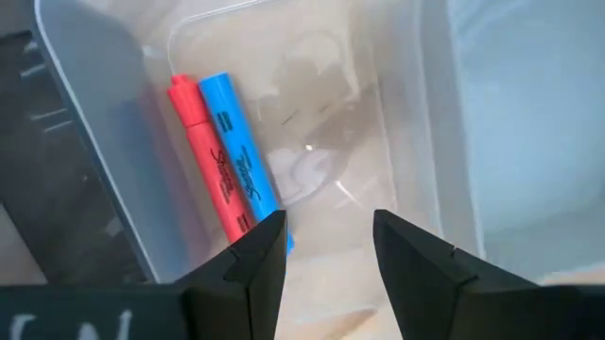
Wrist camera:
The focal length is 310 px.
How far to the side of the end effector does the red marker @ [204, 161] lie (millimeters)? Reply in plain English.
The left-right offset of the red marker @ [204, 161] with respect to the end effector is 69 mm to the left.
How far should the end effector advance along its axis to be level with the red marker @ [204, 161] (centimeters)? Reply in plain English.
Moving straight along its axis, the tool tip reaches the level of the red marker @ [204, 161] after 7.3 cm.
